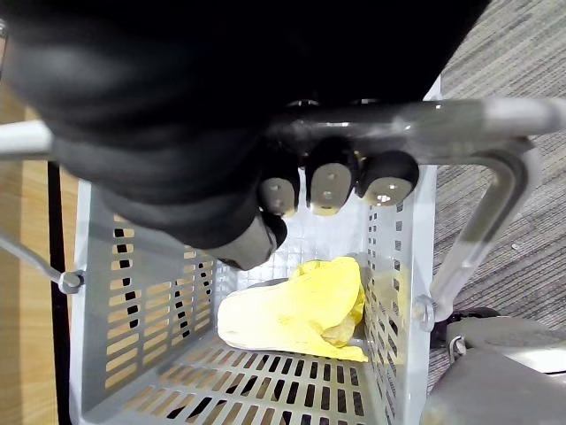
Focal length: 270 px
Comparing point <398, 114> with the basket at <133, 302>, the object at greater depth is the basket at <133, 302>.
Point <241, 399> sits 240 millimetres from the camera.
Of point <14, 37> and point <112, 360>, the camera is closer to point <14, 37>.
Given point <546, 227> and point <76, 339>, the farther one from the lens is point <546, 227>.
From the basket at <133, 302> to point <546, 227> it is 692 millimetres.
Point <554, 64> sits 498 millimetres from the camera.
